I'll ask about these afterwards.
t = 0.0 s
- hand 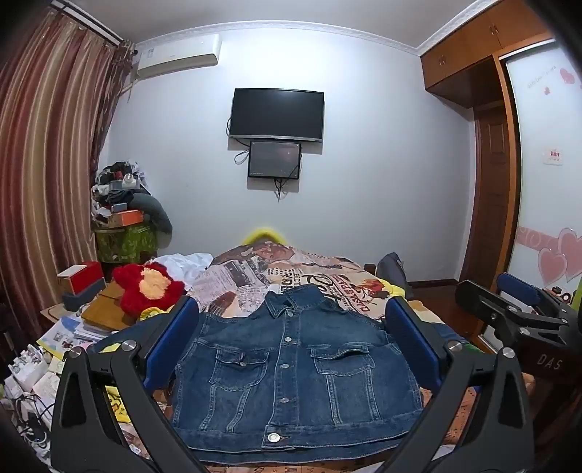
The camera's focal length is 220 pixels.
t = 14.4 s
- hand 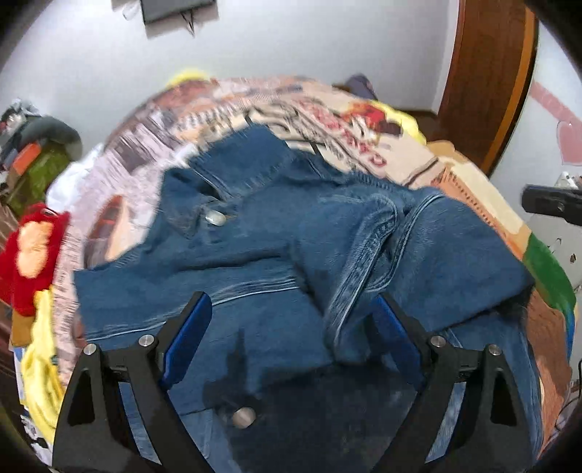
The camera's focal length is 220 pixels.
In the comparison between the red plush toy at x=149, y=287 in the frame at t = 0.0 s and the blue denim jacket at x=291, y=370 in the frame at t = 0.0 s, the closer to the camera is the blue denim jacket.
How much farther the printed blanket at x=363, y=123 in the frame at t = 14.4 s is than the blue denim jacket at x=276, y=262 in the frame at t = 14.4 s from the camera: 0.17 m.
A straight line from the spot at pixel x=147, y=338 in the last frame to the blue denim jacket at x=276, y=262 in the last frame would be 0.16 m long.
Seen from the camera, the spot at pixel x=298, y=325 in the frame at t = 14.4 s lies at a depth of 0.18 m.
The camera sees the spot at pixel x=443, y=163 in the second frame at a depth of 0.32 m.
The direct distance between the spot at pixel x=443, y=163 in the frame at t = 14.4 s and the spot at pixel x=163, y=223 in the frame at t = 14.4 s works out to 0.46 m.
